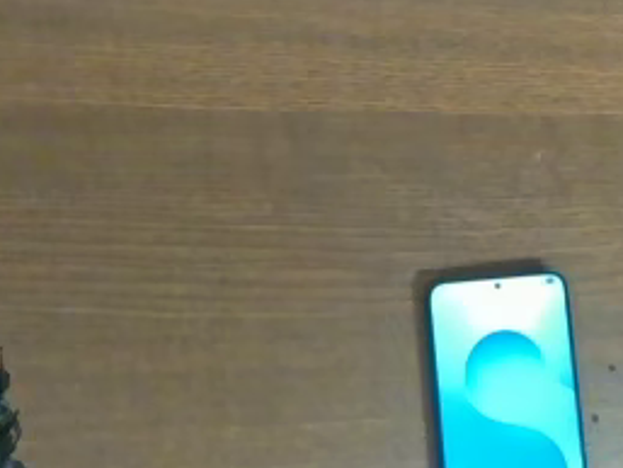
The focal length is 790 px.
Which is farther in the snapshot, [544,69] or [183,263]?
[544,69]

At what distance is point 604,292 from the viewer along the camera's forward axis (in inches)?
16.49

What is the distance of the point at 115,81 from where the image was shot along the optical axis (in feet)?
1.319

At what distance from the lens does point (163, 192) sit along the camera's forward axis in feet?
1.314

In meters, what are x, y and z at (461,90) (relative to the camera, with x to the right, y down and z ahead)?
(0.082, -0.078, 0.419)

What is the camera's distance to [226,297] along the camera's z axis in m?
0.400

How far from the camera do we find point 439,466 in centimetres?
40.3

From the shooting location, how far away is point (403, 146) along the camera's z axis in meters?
0.414

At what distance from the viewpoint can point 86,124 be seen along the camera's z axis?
40.0 cm

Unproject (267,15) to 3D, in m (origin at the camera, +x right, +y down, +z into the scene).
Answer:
(-0.023, -0.116, 0.412)

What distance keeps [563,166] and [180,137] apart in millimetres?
205

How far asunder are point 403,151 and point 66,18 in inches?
7.26

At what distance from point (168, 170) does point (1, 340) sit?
0.110 meters

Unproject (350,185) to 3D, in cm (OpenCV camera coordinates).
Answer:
(2.1, -2.6, 41.0)

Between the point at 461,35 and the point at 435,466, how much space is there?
0.746ft

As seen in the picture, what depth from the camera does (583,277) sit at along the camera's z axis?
418mm

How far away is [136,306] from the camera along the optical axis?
1.298 feet

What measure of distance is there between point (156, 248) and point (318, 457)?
5.10 inches

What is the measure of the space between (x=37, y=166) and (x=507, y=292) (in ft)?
0.796

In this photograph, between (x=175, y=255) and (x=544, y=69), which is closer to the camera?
(x=175, y=255)
